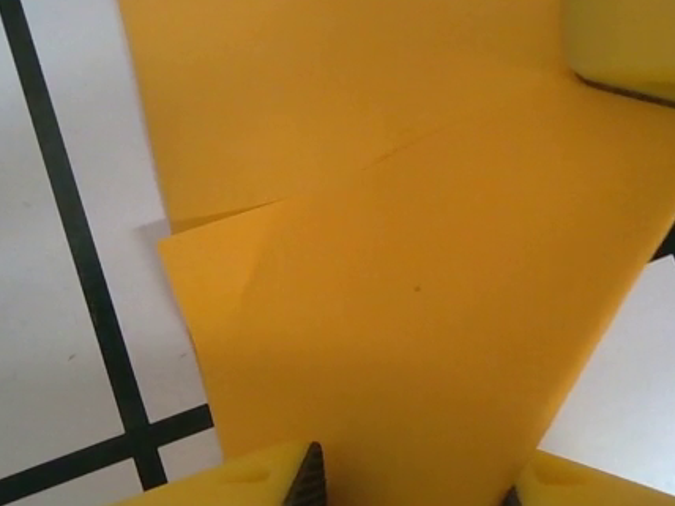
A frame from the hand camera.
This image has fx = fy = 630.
**Question:** At what distance from the camera does point (401, 279) appear, in inches? Number only.
**Answer:** 4.0

**Question:** Can you estimate how far point (218, 235) is from point (461, 497), in inches? Number only.
**Answer:** 2.2

**Question:** Would you say point (46, 319) lies more than 10 inches from where the camera is?
**Answer:** no

**Question:** what is distance of point (461, 497) to the camera
(Unit: inches) Number only.
**Answer:** 3.7

**Question:** So how far away from us is point (532, 271) in this picture, in inches? Number only.
**Answer:** 3.9

